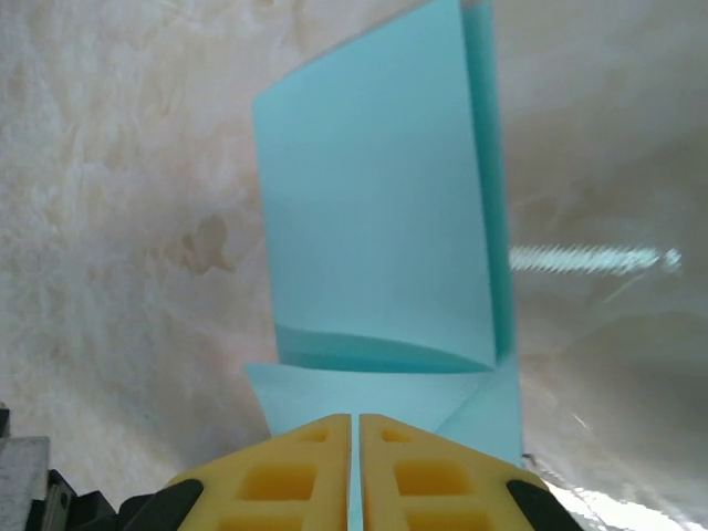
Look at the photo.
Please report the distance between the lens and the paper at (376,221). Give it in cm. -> Its depth is about 14.5 centimeters.
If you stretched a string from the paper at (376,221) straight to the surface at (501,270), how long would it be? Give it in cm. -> Straight line: 4.5 centimeters.
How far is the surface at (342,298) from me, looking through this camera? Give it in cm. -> Looks like 15.7 centimeters.
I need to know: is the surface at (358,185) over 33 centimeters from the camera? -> Nope.
